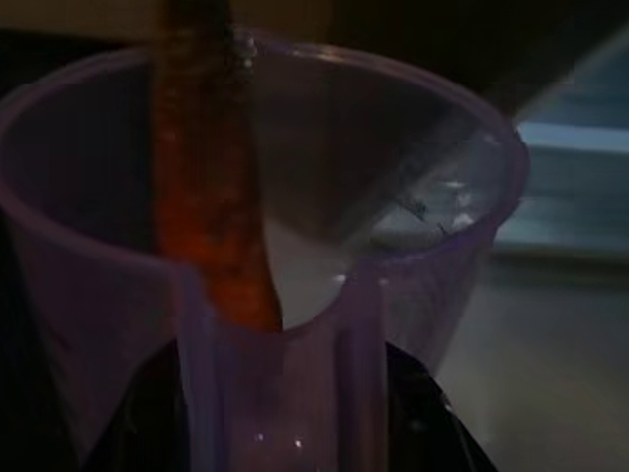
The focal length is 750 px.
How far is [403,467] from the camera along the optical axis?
0.08 m

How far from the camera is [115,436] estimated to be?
3.02 inches

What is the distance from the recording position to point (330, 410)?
0.283 ft

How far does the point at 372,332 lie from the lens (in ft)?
0.29

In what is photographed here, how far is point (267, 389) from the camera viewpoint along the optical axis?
8.6 cm

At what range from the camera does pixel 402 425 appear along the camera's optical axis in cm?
8.0

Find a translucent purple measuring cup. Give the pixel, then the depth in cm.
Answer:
[283,452], 8.5 cm

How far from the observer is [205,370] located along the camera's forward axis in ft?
0.28

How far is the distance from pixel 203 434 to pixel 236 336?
1.4cm

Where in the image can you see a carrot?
[201,124]

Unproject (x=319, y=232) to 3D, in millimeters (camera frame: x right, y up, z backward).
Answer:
(1, 1, -200)

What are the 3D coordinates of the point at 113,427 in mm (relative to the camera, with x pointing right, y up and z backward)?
(-22, -21, -78)

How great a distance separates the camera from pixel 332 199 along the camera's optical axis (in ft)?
0.63
